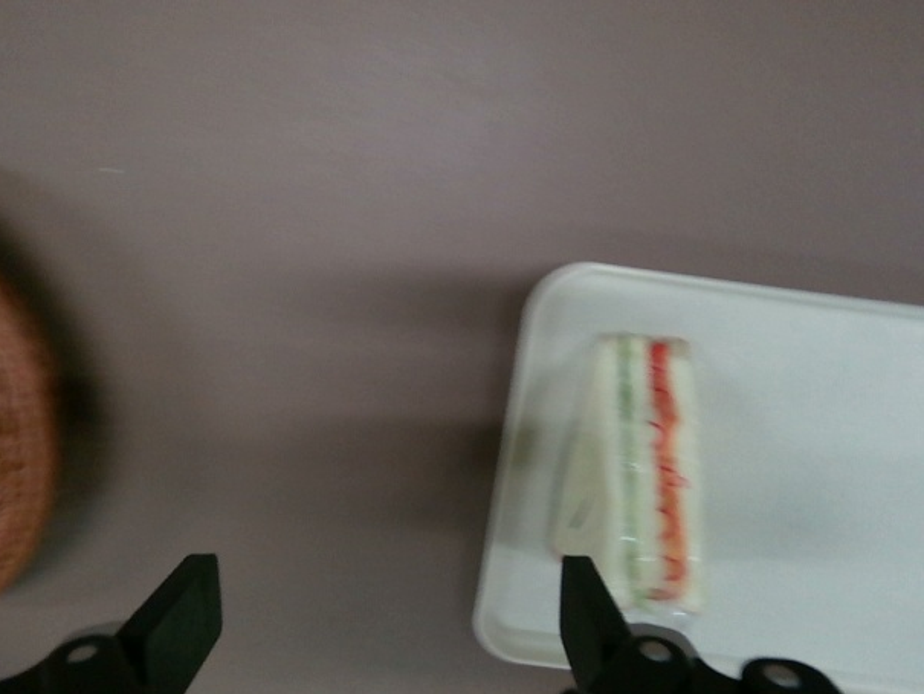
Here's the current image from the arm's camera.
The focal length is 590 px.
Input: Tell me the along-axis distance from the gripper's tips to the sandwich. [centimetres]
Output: around 12.7 centimetres
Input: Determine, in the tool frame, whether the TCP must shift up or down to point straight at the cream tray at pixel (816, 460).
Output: down
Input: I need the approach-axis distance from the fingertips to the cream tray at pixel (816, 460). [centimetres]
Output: around 18.5 centimetres
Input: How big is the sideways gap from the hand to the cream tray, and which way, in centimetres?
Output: right by 23.9 centimetres
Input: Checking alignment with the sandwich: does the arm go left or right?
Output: right
